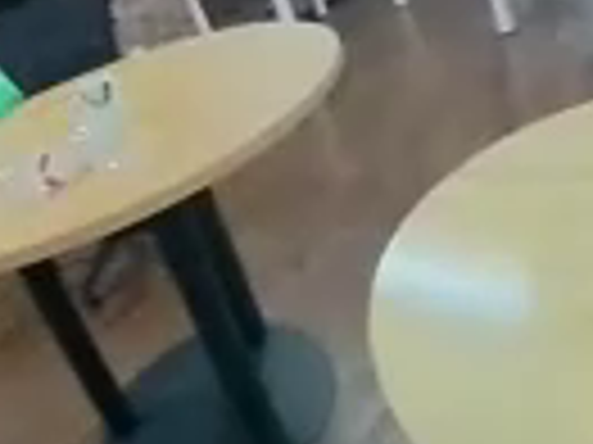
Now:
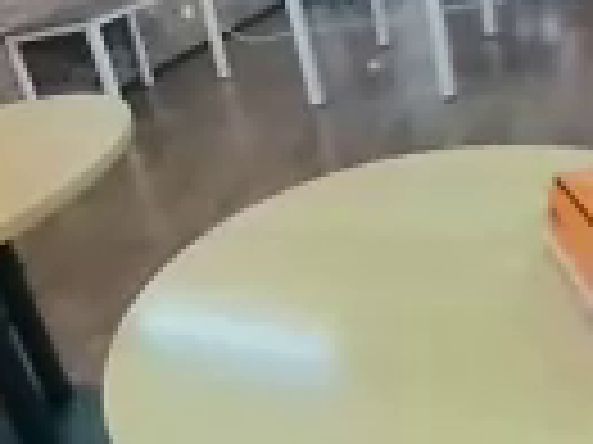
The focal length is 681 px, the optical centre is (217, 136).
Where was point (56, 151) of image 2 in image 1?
[269, 81]
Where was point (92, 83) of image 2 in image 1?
[268, 15]
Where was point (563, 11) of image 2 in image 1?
out of view
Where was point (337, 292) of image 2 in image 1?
out of view
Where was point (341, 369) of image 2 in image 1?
out of view
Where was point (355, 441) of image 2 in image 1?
out of view
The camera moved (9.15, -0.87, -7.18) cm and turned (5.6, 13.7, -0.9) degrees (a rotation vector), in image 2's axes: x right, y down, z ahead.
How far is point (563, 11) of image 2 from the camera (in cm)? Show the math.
Same point in image 1: out of view, so can't triangulate
Depth ≈ 398.9 cm
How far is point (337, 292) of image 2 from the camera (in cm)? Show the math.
Same point in image 1: out of view, so can't triangulate
Depth ≈ 59.7 cm
